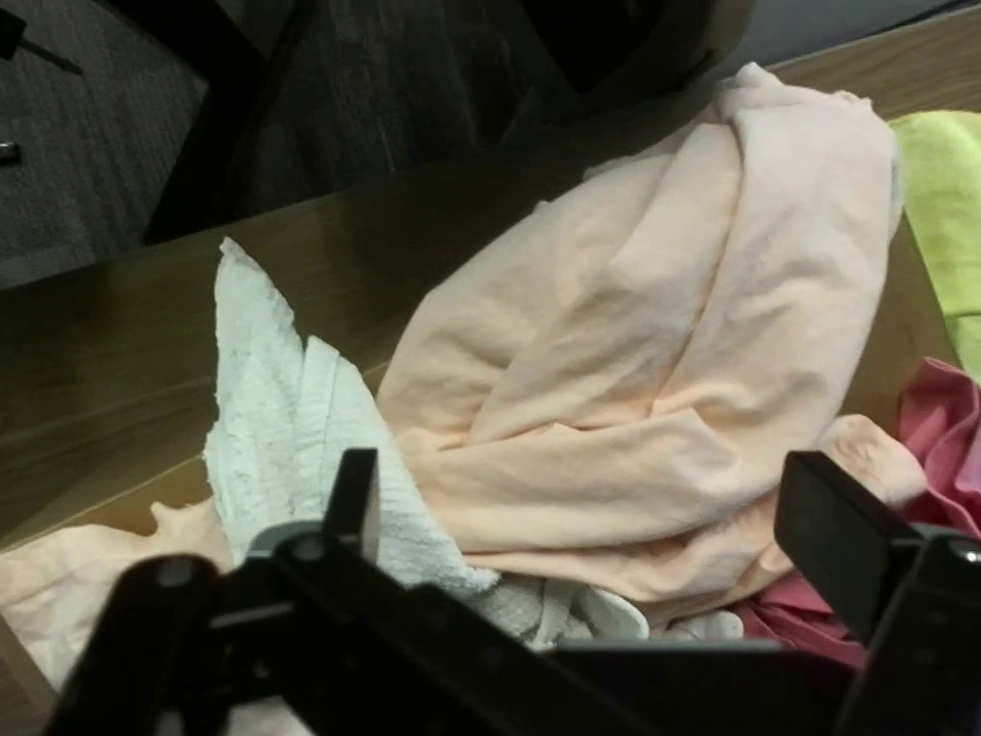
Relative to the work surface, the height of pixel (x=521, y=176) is 0.0 centimetres.
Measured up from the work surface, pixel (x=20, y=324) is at 0.0 centimetres.
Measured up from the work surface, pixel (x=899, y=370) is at 26.8 centimetres.
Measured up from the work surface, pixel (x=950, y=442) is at 28.5 centimetres.
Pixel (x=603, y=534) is 31.2 centimetres above the work surface.
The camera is 58.9 centimetres above the work surface.
